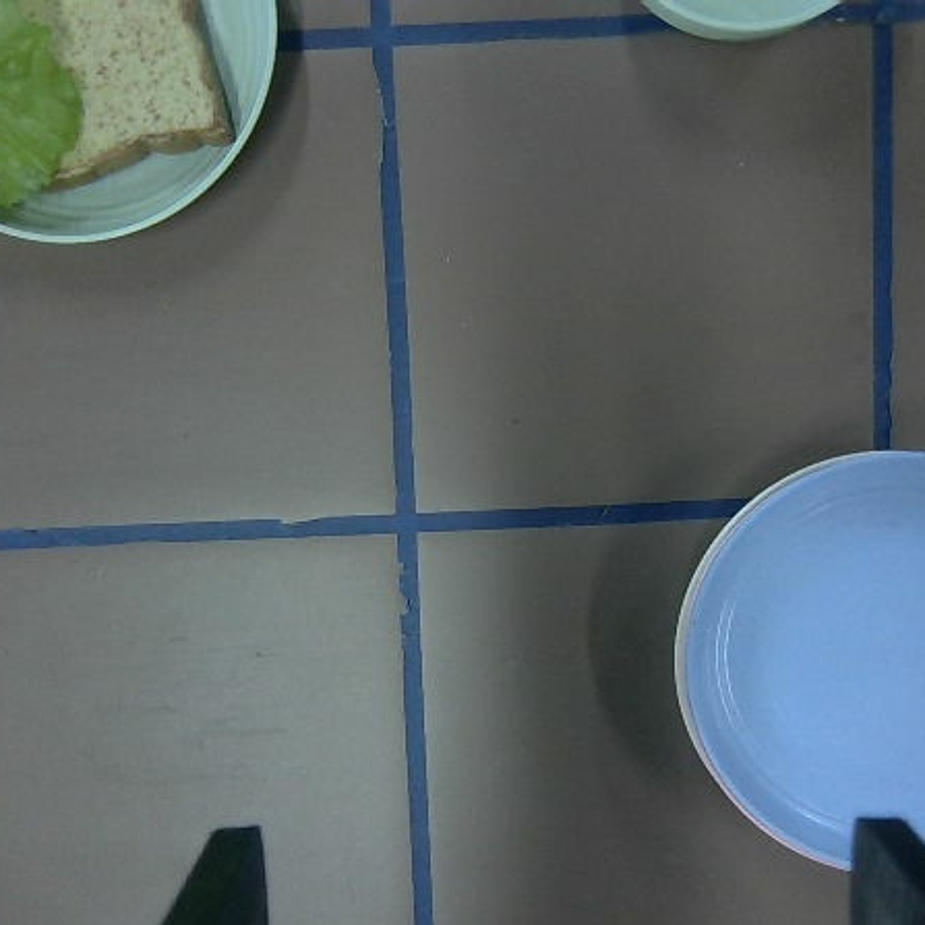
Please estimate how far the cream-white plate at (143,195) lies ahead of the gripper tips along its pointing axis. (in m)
The cream-white plate at (143,195): 0.334 m.

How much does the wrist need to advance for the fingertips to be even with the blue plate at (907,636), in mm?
325 mm from the fingertips.

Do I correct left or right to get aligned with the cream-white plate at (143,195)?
Left, judging by the image.

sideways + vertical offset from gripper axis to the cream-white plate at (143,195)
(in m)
You'd move 0.180 m left and 0.172 m up.

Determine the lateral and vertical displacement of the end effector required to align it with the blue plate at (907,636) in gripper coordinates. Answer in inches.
It's 8.0 in right and 1.9 in down in the gripper's frame.

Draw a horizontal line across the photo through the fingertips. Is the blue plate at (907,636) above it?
Yes.

